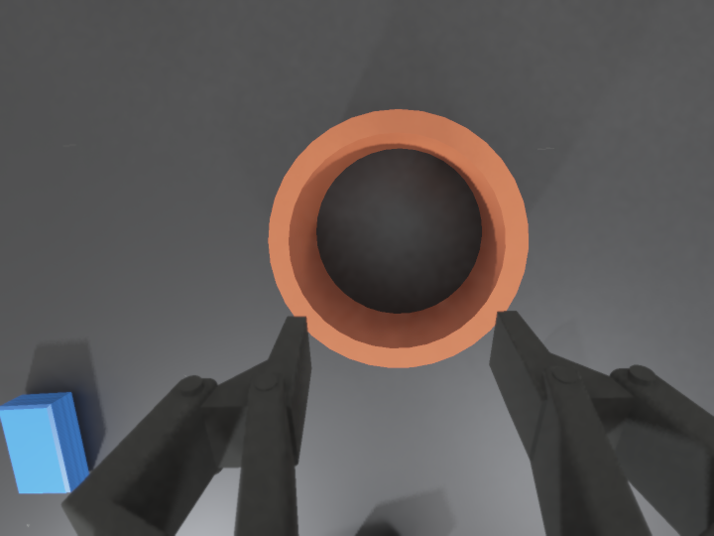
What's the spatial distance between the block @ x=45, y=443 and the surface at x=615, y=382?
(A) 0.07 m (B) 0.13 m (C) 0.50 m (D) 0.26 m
D
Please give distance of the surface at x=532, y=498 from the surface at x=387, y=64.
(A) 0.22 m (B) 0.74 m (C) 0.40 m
A
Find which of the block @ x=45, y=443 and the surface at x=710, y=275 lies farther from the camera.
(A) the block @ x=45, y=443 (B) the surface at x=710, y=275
A
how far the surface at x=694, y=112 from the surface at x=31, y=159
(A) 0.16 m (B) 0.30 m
B
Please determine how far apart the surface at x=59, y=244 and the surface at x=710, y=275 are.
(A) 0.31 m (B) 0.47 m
A
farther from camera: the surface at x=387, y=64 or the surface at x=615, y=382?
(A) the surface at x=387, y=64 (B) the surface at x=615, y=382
A
